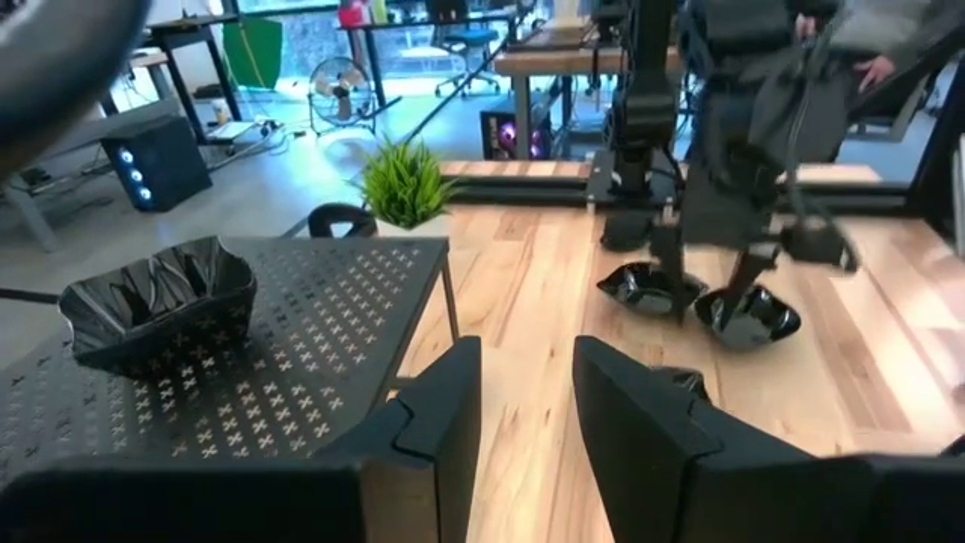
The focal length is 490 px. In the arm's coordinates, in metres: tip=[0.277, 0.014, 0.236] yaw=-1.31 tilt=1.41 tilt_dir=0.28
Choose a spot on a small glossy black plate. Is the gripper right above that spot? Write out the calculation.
Small glossy black plate: at (765, 322)
Going straight down, the gripper lands: below the image
Error right in the image ≈ 0.223 m
Error up in the image ≈ 0.284 m
Image right, in the arm's axes = (cos(yaw), sin(yaw)) = (cos(-1.31), sin(-1.31)) = (0.258, -0.966)
Image up, in the arm's axes = (-sin(yaw), cos(yaw)) = (0.966, 0.258)
Move = error right × image right + error up × image up = 0.223 × (0.258, -0.966) + 0.284 × (0.966, 0.258) = (0.332, -0.142) m
New position = tip + move = (0.277, 0.014) + (0.332, -0.142) = (0.609, -0.128) m
Distance to move = √(0.332² + (-0.142)²) = 0.361 m
Lined up (within 0.02 m)? 0.361 ≥ 0.02, so no
